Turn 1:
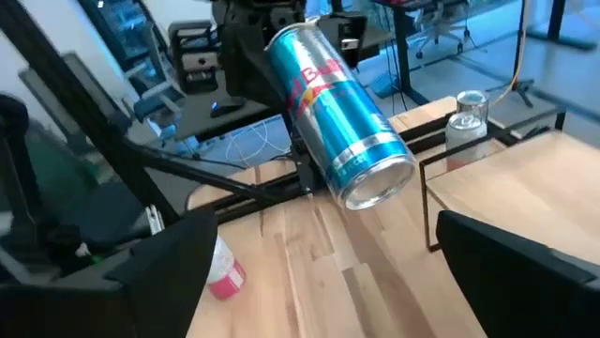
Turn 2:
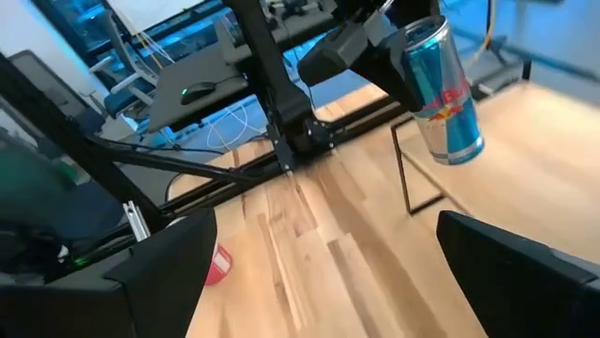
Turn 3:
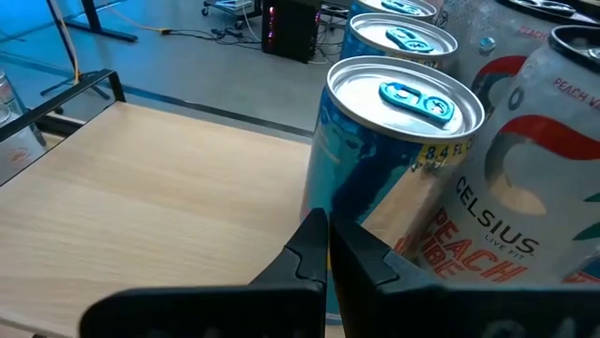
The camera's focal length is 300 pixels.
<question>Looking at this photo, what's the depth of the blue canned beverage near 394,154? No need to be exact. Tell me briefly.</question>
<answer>Estimated at 9 centimetres.</answer>
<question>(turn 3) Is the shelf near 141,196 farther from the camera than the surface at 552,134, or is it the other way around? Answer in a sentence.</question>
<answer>The shelf near 141,196 is the farther one.</answer>
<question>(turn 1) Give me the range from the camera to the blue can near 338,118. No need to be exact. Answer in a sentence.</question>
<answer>The blue can near 338,118 sits about 18 centimetres away.</answer>
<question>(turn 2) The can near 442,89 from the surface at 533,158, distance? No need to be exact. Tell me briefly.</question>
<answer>Approximately 15 centimetres.</answer>
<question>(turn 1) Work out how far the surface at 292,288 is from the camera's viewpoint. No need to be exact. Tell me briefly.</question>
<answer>51 centimetres.</answer>
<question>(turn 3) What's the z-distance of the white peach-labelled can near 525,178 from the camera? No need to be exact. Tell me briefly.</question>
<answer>Roughly 9 centimetres.</answer>
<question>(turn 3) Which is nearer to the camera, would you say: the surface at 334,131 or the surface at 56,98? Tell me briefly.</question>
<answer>The surface at 334,131, it seems.</answer>
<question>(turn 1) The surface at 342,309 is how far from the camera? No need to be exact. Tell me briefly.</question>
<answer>Maybe 45 centimetres.</answer>
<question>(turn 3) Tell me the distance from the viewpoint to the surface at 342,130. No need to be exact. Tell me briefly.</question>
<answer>Looks like 10 centimetres.</answer>
